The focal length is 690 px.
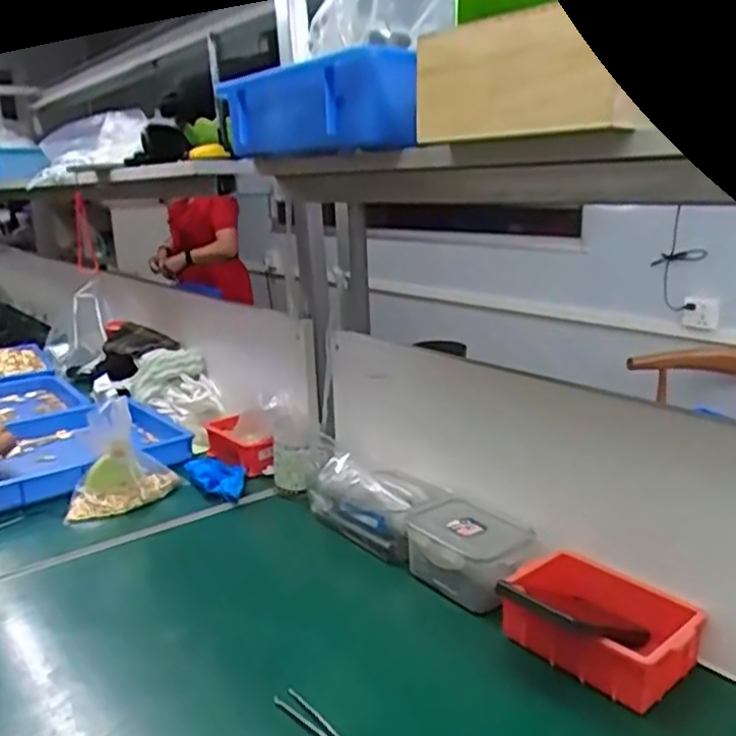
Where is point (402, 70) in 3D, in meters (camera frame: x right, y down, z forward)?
(0.028, -0.246, 0.571)

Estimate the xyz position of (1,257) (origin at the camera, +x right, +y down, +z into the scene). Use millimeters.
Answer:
(-1345, -405, 2536)

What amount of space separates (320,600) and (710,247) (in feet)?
5.515

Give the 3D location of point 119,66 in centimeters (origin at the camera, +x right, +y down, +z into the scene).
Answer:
(-68.1, -82.6, 189.4)

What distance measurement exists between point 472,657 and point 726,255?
5.356 feet

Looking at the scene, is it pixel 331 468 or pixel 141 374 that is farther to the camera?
pixel 141 374

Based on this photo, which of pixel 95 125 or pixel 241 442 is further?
pixel 95 125

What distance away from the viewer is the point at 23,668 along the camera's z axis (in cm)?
61.6

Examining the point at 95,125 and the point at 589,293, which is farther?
the point at 589,293

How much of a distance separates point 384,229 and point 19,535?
216.1cm

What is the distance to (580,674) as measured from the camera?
0.574m

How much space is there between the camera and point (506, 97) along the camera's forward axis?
453 mm

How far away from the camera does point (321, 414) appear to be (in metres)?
0.950

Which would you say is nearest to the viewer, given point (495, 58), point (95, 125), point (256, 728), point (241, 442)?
point (495, 58)

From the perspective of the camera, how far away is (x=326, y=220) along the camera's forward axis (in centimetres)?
95.2

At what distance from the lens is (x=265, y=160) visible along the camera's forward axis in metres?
0.726

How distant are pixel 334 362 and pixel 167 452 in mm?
317

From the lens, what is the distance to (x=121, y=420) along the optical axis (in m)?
0.954

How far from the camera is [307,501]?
0.902 metres

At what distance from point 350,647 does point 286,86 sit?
22.65 inches

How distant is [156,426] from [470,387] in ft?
2.121

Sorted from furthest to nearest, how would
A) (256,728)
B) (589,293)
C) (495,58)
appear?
(589,293), (256,728), (495,58)

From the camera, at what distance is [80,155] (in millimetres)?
1416
